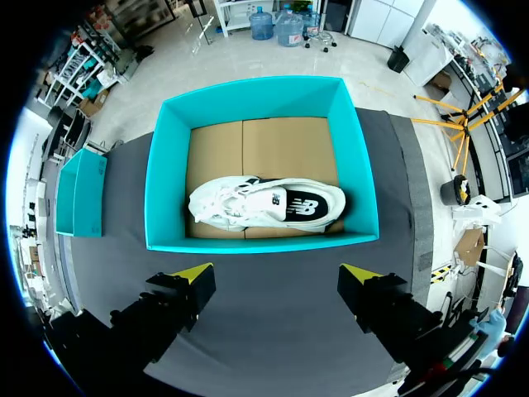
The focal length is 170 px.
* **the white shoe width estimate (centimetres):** 7.3
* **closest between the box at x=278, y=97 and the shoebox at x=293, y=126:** box
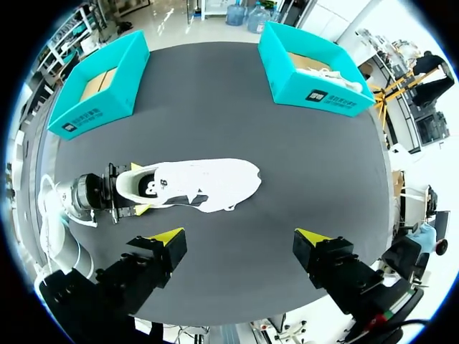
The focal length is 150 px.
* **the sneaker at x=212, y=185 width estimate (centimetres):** 8.2
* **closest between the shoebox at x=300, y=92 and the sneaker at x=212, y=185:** sneaker
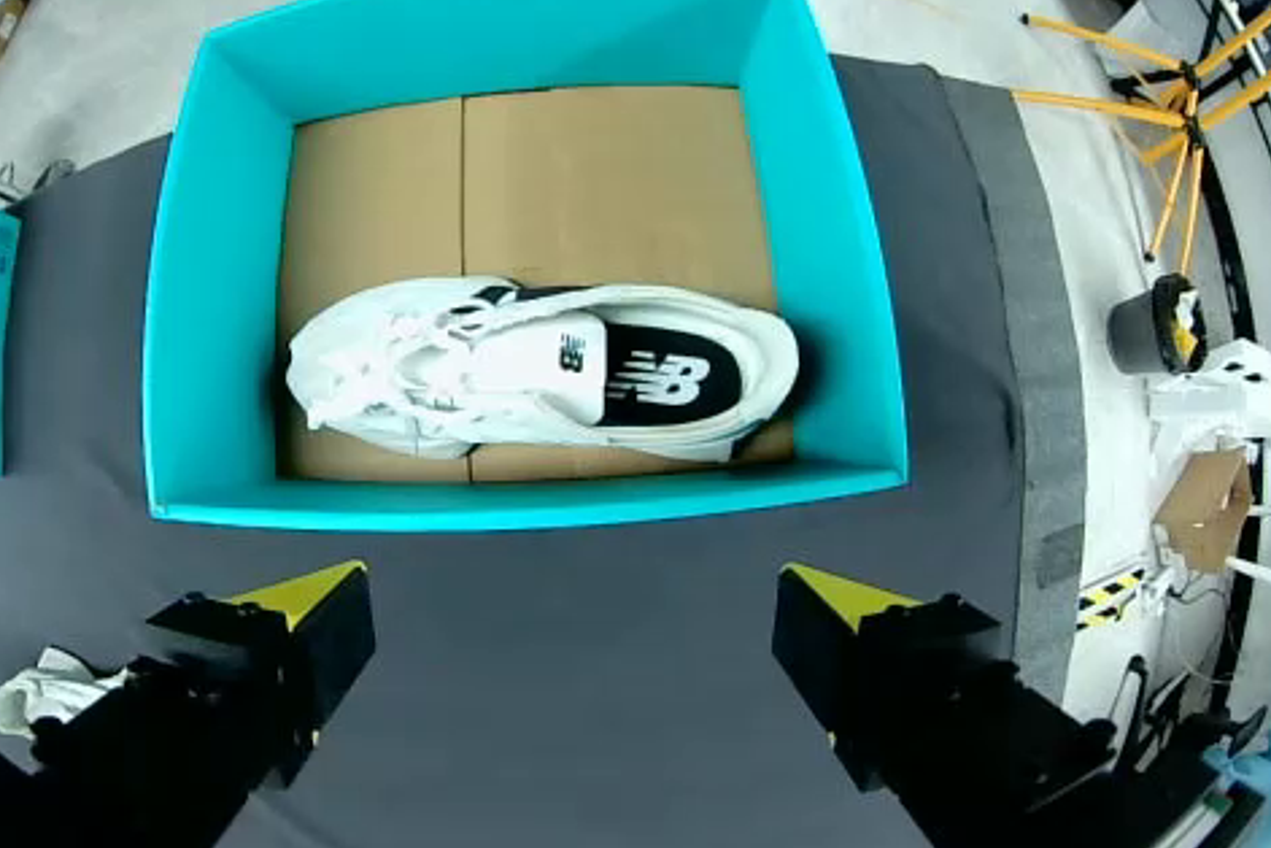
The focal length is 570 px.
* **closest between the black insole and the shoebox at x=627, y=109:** black insole
